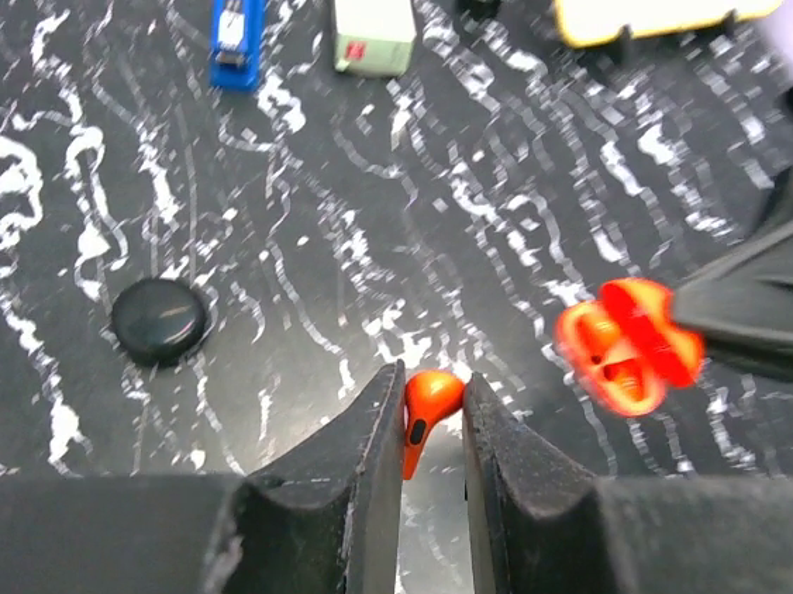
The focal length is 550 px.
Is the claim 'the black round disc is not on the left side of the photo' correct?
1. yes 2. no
2.
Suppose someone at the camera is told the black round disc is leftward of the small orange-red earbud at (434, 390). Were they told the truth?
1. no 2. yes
2.
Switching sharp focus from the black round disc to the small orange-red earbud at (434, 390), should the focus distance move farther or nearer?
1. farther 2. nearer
2.
